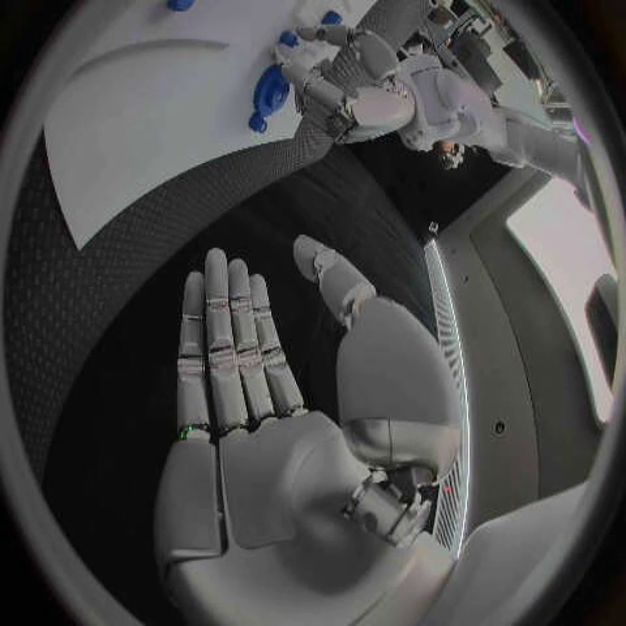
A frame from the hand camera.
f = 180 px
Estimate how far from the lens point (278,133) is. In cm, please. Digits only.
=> 25.5
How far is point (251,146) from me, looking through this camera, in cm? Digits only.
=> 22.4
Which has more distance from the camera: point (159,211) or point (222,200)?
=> point (222,200)
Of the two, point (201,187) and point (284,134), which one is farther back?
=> point (284,134)
